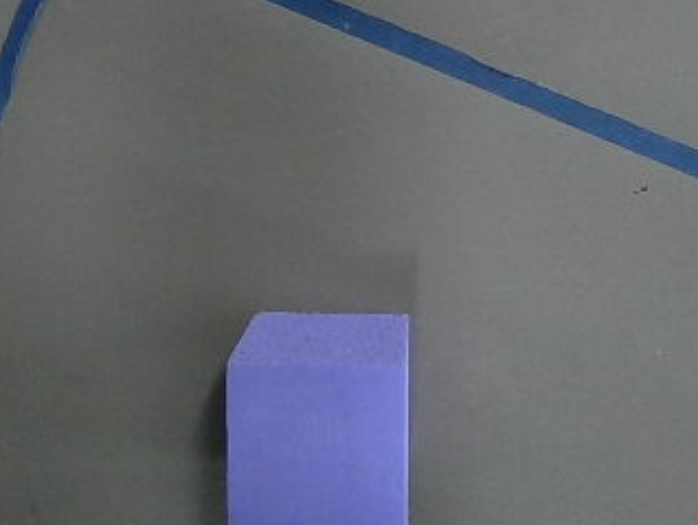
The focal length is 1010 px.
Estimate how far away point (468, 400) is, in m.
0.398
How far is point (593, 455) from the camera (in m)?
0.400
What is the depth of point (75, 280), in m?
0.393
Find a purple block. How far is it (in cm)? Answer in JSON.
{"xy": [317, 383], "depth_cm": 33.6}
